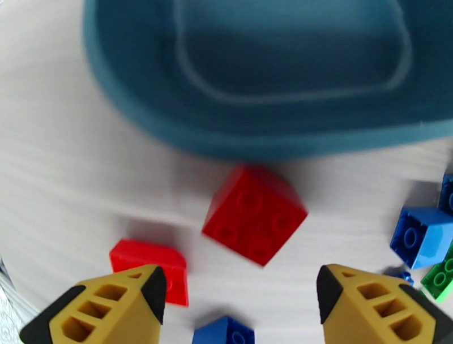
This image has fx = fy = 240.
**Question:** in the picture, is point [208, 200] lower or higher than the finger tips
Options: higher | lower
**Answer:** higher

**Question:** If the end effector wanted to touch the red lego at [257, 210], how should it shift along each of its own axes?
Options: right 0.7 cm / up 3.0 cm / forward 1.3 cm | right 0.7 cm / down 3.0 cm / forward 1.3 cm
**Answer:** right 0.7 cm / up 3.0 cm / forward 1.3 cm

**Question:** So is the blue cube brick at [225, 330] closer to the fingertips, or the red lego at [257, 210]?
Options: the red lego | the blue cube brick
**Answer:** the red lego

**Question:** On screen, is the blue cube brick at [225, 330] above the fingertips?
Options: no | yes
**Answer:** no

